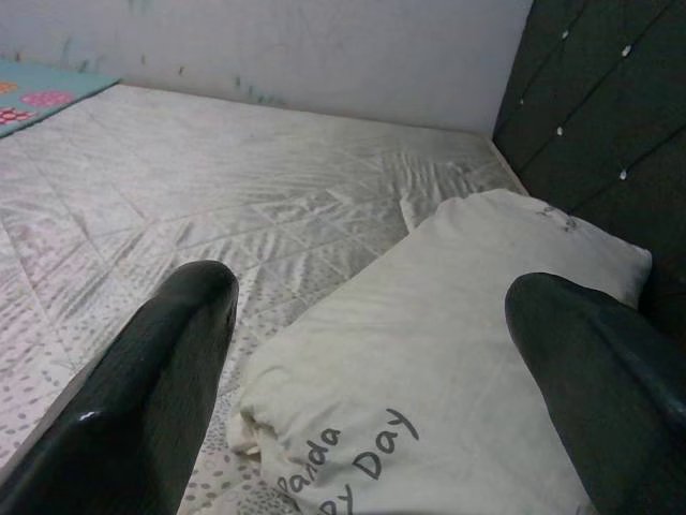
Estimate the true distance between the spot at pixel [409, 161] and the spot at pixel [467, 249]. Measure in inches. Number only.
25.5
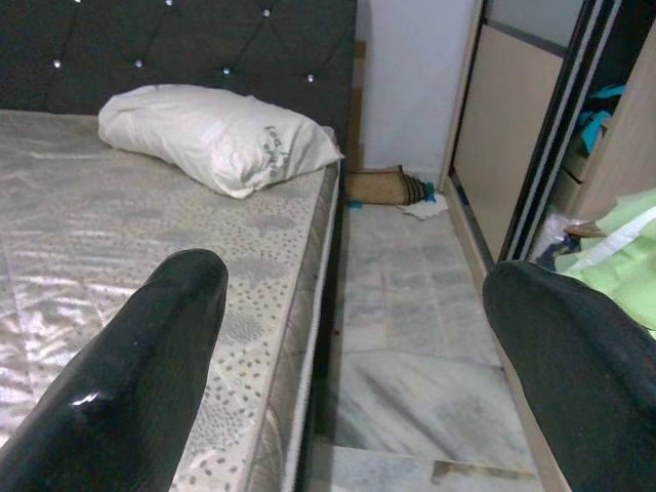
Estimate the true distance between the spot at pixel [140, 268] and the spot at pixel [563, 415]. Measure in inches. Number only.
28.9
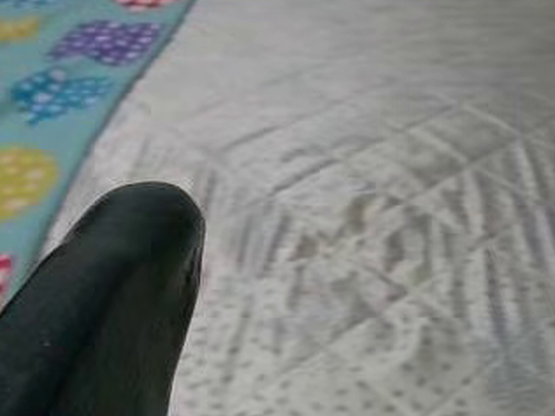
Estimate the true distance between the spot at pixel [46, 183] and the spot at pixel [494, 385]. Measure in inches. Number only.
18.1
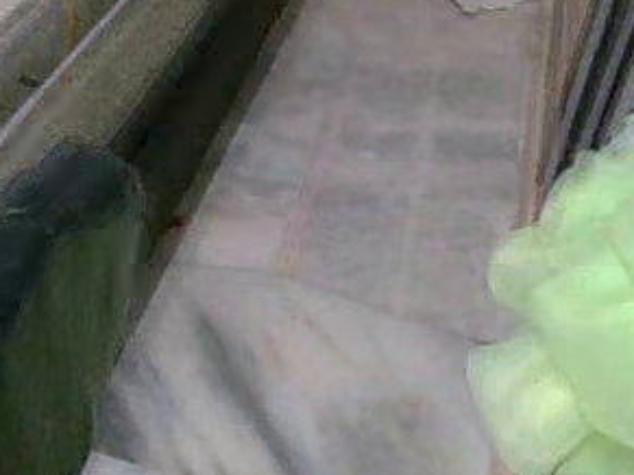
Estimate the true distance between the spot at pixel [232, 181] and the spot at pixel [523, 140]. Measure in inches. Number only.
17.7
